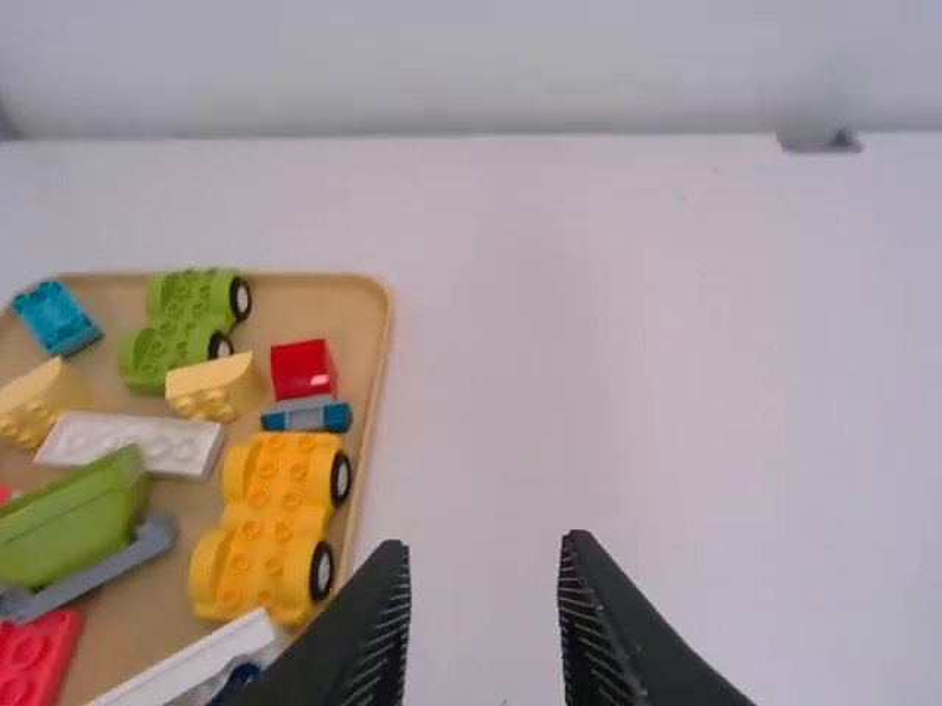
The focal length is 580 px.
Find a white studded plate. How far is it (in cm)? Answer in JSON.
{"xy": [172, 444], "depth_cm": 31.6}
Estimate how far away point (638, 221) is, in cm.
44.0
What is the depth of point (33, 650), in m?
0.252
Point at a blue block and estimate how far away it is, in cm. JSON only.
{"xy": [55, 315], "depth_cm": 37.3}
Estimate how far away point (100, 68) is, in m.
0.512
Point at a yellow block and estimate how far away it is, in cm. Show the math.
Position in the image: (206, 390)
Edges: (208, 360), (223, 422)
Size in the image = √((223 - 208)² + (422 - 360)²) = 64 px
Real size ≈ 3.7 cm
Depth = focal length · real size / size in the image = 580 · 3.7 / 64 = 33.5 cm
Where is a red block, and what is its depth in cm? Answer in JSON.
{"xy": [300, 366], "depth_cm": 33.3}
